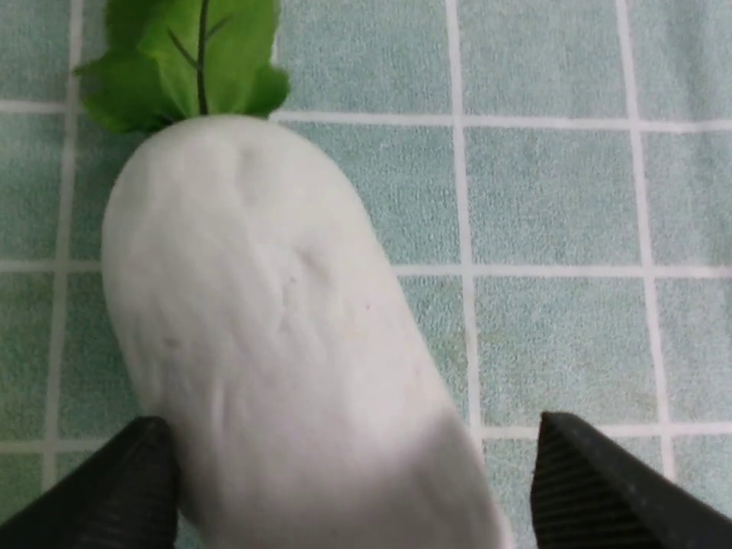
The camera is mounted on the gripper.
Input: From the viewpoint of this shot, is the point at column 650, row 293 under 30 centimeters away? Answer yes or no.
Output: Yes
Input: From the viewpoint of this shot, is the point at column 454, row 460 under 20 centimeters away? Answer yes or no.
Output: Yes
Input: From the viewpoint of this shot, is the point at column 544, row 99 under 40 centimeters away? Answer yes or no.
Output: Yes
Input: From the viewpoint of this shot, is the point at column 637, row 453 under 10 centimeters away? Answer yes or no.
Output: No
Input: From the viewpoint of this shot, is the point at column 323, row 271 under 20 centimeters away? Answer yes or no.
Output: Yes
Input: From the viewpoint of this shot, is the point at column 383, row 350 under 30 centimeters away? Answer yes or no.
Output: Yes
